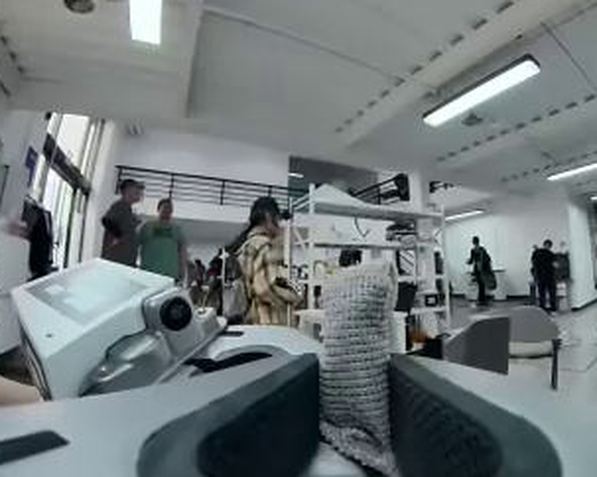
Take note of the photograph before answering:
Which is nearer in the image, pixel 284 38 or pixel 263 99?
pixel 284 38

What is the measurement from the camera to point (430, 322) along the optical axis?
3.847 metres

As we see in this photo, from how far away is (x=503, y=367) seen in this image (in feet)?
4.659

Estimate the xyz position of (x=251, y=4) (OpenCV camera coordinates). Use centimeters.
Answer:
(-41.1, -167.5, 181.8)

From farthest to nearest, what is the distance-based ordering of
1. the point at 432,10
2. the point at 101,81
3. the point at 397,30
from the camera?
the point at 101,81
the point at 397,30
the point at 432,10

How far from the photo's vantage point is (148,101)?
2.980 m

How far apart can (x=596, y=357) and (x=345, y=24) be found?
4067mm

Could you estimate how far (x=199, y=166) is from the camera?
6704 millimetres

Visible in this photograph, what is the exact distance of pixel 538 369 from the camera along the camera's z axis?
2.295 metres

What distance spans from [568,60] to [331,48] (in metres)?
2.272

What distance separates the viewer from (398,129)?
3.603 meters

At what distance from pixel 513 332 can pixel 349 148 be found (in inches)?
126.07

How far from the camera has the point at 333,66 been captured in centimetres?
248.2

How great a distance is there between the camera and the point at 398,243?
3613 mm

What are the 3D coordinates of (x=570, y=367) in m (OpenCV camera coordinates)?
(2.619, 1.388, 2.113)

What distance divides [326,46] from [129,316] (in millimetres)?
2640

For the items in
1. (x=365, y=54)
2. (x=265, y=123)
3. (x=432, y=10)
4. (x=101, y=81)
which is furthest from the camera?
(x=265, y=123)

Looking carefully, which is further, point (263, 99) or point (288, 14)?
point (263, 99)

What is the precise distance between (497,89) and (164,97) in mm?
3325

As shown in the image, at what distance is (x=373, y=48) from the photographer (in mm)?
2181

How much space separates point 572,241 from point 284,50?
546.6cm

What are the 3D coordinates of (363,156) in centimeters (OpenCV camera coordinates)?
(94.0, -120.7, 419.0)

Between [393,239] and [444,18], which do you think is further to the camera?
[393,239]
